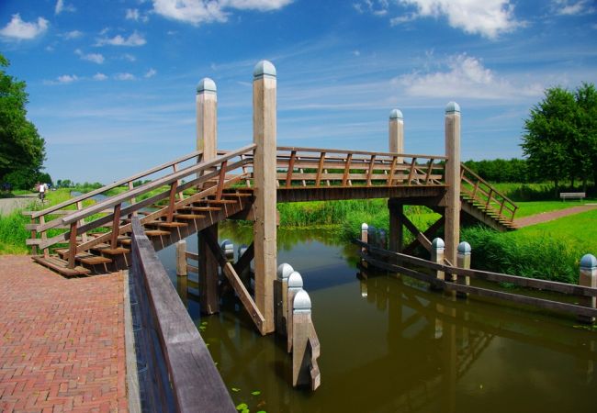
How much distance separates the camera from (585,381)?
7.27 meters

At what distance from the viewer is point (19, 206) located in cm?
1739

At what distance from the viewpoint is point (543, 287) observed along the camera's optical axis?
9.67 m

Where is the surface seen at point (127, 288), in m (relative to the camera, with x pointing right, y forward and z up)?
(-2.46, 6.09, -1.18)

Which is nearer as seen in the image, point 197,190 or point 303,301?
point 303,301

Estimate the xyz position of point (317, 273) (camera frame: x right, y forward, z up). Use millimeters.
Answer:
(693, 15586, -2450)

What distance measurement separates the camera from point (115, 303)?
18.0 ft

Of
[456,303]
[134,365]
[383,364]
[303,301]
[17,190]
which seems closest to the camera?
[134,365]

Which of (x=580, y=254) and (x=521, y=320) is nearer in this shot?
(x=521, y=320)

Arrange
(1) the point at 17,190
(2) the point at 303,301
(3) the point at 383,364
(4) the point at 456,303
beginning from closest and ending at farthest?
(2) the point at 303,301 → (3) the point at 383,364 → (4) the point at 456,303 → (1) the point at 17,190

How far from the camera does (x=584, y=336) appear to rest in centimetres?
905

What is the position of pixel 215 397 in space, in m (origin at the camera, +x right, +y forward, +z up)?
(-0.23, 1.16, -0.52)

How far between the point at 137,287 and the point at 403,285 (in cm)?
1082

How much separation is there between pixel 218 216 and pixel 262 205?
0.92 metres

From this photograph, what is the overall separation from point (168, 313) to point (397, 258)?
495 inches

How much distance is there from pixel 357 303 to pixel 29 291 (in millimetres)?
8170

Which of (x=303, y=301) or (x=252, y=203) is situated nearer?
(x=303, y=301)

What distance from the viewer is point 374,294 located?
1302 centimetres

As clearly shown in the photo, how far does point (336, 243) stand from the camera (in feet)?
72.4

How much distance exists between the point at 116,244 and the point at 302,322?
3.36m

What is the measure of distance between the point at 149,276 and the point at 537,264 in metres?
12.9

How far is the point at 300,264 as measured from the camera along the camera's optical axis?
16984 millimetres

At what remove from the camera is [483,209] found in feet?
50.0
